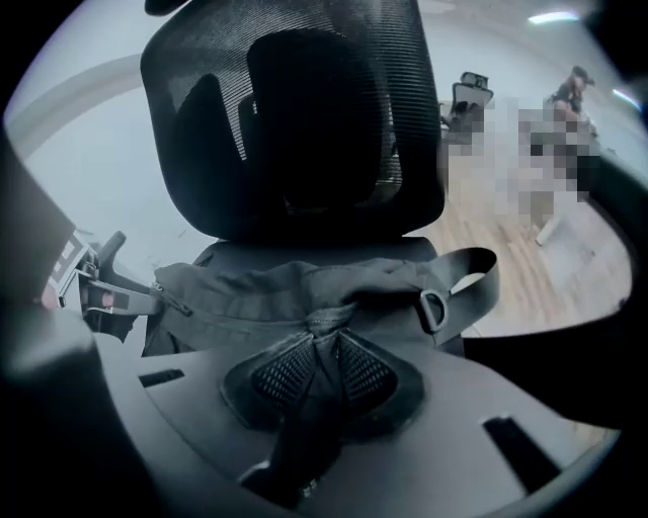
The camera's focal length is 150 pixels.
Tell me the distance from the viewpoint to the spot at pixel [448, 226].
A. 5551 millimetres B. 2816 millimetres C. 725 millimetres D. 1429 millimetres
C.
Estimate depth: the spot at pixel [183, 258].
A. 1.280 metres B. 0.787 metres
B.
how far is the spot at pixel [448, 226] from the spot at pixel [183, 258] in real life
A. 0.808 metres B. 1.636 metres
B.
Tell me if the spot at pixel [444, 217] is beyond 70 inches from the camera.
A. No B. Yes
A.
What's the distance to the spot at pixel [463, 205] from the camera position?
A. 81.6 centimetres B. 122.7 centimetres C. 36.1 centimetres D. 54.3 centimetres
A.
